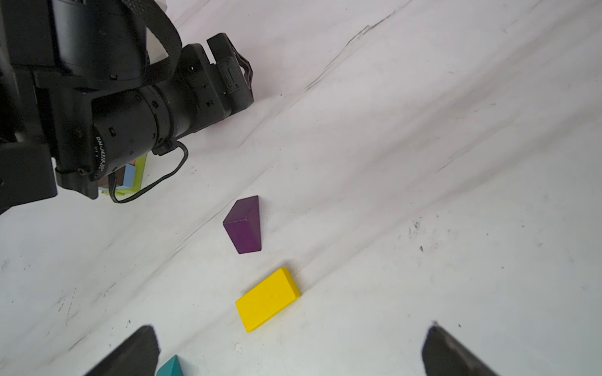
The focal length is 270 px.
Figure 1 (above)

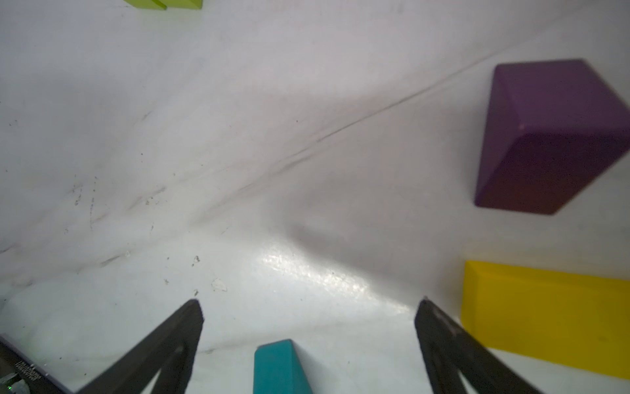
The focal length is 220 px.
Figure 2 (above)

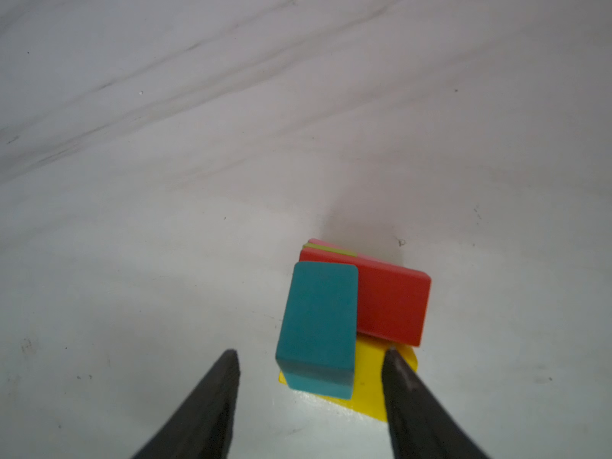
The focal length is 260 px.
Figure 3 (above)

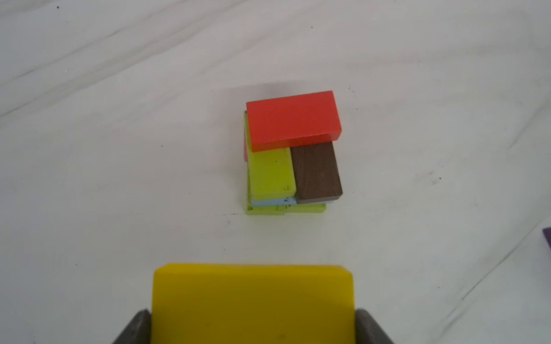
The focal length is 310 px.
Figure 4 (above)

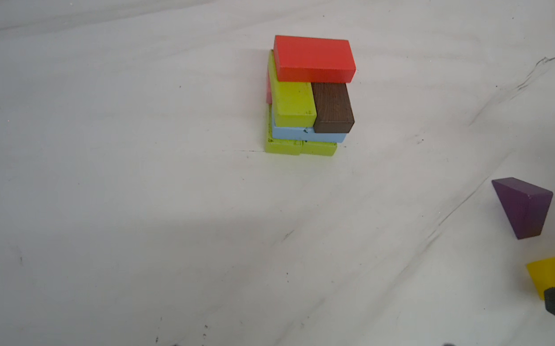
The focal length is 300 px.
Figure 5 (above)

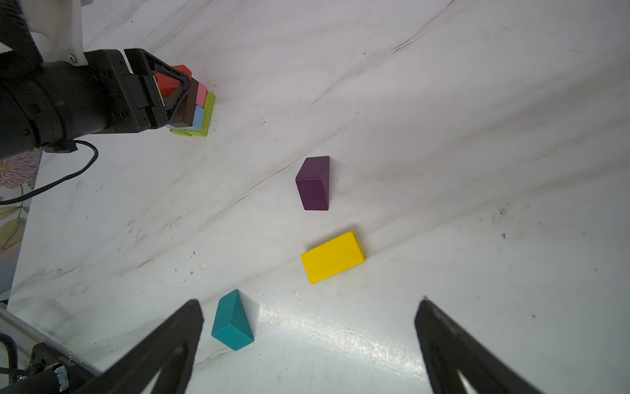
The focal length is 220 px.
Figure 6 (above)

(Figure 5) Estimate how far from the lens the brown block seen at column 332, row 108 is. About 23.1 cm
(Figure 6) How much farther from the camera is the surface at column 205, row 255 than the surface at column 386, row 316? About 8.7 cm
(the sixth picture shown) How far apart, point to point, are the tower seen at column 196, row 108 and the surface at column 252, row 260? About 20.3 cm
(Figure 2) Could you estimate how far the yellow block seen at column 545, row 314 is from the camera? About 8.6 cm
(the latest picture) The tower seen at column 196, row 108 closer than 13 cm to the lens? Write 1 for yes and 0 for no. 0
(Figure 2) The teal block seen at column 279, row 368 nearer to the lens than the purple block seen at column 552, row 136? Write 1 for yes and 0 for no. 0
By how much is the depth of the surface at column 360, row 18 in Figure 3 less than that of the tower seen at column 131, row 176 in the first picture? 19.1 cm
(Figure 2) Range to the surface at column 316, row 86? About 11.9 cm
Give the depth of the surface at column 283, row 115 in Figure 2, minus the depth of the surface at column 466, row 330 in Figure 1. -9.0 cm
